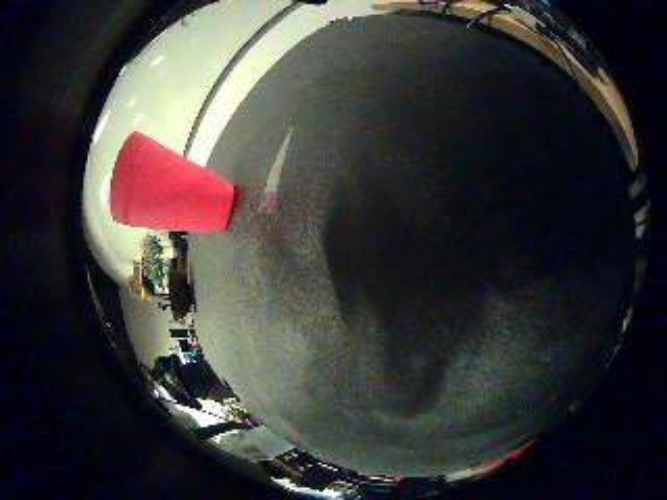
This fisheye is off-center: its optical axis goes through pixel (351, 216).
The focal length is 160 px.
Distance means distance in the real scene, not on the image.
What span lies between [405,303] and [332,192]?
5.7cm

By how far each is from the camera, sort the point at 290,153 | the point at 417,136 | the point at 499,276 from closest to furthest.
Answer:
the point at 499,276
the point at 417,136
the point at 290,153

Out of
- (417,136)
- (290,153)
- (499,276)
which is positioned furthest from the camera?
(290,153)

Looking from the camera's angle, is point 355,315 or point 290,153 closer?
point 355,315

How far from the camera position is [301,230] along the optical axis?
3.14 inches

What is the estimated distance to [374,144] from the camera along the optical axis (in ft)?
0.232

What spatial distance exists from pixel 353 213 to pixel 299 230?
3.4cm

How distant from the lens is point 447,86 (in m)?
0.060

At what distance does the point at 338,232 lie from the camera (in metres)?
0.068

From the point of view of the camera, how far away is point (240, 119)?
274mm

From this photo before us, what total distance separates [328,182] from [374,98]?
5.6 centimetres

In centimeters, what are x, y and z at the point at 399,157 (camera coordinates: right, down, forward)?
(1.4, -2.3, 6.3)

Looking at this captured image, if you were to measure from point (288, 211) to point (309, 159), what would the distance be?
3.3 cm

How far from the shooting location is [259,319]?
0.271ft

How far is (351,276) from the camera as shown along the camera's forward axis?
6.1cm

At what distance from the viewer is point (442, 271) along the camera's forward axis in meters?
0.046

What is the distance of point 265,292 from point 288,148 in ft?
0.330

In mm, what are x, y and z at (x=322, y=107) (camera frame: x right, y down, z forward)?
(-32, -78, 101)

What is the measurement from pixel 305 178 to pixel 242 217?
86 millimetres

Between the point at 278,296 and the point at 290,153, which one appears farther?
the point at 290,153

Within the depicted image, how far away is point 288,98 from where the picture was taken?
0.470ft

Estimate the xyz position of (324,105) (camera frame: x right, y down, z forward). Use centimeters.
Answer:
(-3.0, -7.9, 10.1)

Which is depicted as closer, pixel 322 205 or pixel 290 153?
pixel 322 205
